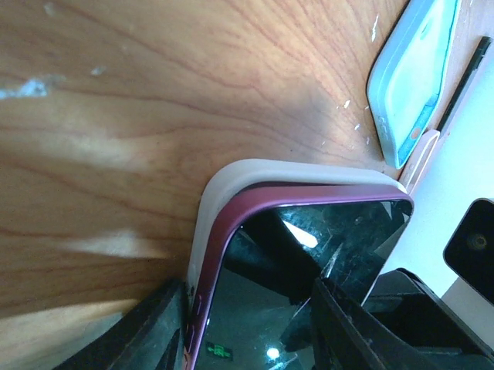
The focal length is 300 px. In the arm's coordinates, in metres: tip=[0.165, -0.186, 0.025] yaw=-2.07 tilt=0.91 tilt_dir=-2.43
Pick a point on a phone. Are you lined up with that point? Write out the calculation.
Phone: pixel (276, 238)
Spot straight below the gripper: (248, 296)
Gap right in the image: about 0.008 m
Gap up in the image: about 0.026 m
Image right, in the arm's axes = (cos(yaw), sin(yaw)) = (cos(-2.07), sin(-2.07)) = (-0.479, -0.878)
Image up, in the arm's axes = (-sin(yaw), cos(yaw)) = (0.878, -0.479)
Move = gap right * image right + gap up * image up = 0.008 * (-0.479, -0.878) + 0.026 * (0.878, -0.479) = (0.019, -0.019) m
New position = tip + move = (0.165, -0.186) + (0.019, -0.019) = (0.184, -0.205) m
Distance to move = sqrt(0.019^2 + (-0.019)^2) = 0.027 m
Lined up (within 0.02 m)? 0.027 >= 0.02, so no
